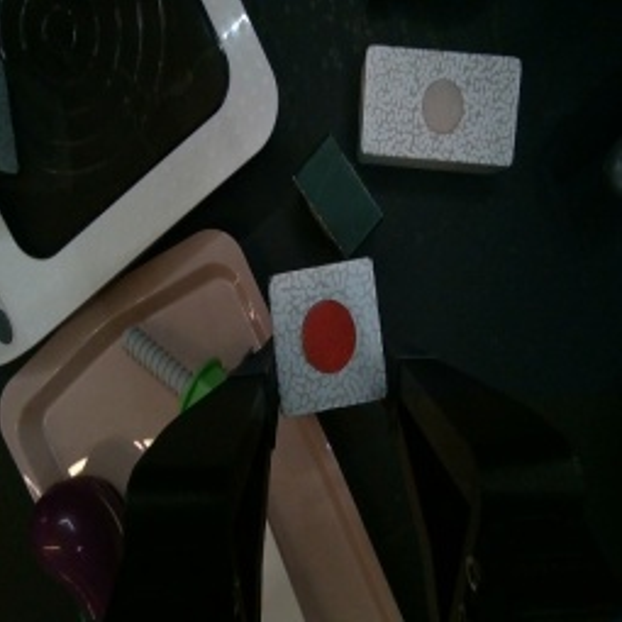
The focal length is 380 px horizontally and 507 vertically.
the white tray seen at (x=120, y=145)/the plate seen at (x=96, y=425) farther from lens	the plate
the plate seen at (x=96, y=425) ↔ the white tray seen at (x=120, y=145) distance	11 centimeters
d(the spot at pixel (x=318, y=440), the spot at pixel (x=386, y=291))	7 centimeters
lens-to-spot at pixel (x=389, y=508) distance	20 centimeters
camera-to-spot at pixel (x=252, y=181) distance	19 centimeters
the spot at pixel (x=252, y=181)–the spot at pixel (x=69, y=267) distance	9 centimeters
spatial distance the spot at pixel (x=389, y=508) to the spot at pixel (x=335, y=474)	4 centimeters
